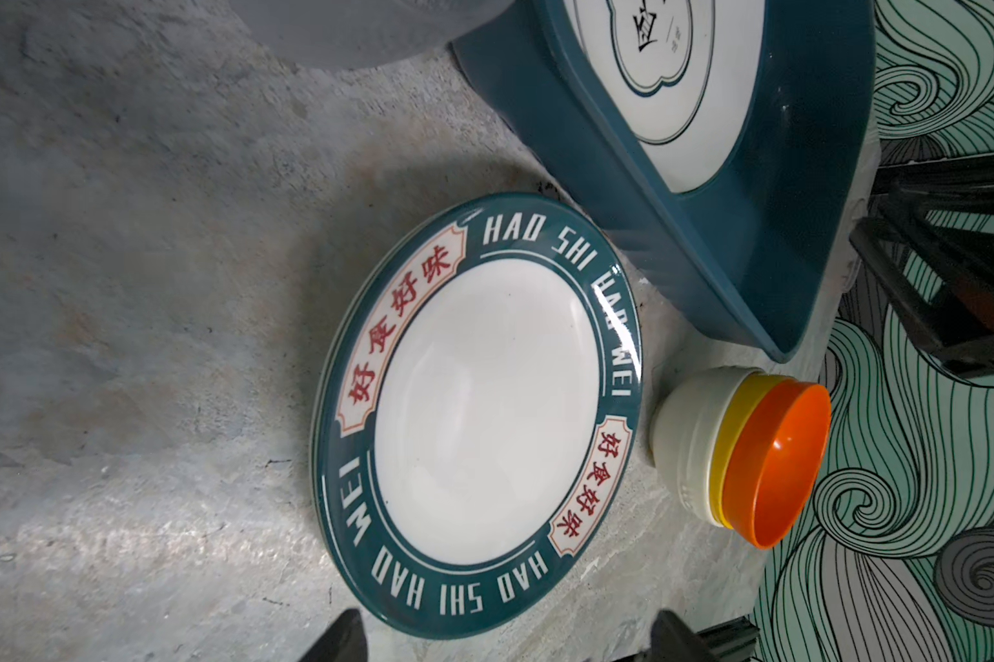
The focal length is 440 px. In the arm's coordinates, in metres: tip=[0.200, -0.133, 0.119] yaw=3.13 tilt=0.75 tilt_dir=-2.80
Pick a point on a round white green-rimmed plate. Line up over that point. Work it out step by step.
Round white green-rimmed plate: pixel (479, 404)
Spot straight below the gripper: (344, 489)
Gap right in the image ≈ 0.079 m
Gap up in the image ≈ 0.010 m
Image right, in the arm's axes = (cos(yaw), sin(yaw)) = (cos(3.13), sin(3.13)) = (-1.000, 0.012)
Image up, in the arm's axes = (-sin(yaw), cos(yaw)) = (-0.012, -1.000)
Move = gap right × image right + gap up × image up = 0.079 × (-1.000, 0.012) + 0.010 × (-0.012, -1.000) = (-0.079, -0.009) m
New position = tip + move = (0.200, -0.133) + (-0.079, -0.009) = (0.121, -0.142) m
Length of the move = √((-0.079)² + (-0.009)²) = 0.080 m
Lined up before moving (within 0.02 m)? 0.080 ≥ 0.02, so no
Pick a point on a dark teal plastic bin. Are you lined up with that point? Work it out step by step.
Dark teal plastic bin: pixel (729, 245)
Spot straight below the gripper: (344, 489)
Gap right in the image ≈ 0.354 m
Gap up in the image ≈ 0.093 m
Image right, in the arm's axes = (cos(yaw), sin(yaw)) = (cos(3.13), sin(3.13)) = (-1.000, 0.012)
Image up, in the arm's axes = (-sin(yaw), cos(yaw)) = (-0.012, -1.000)
Move = gap right × image right + gap up × image up = 0.354 × (-1.000, 0.012) + 0.093 × (-0.012, -1.000) = (-0.355, -0.089) m
New position = tip + move = (0.200, -0.133) + (-0.355, -0.089) = (-0.155, -0.222) m
Length of the move = √((-0.355)² + (-0.089)²) = 0.366 m
Lined up (within 0.02 m)? 0.366 ≥ 0.02, so no
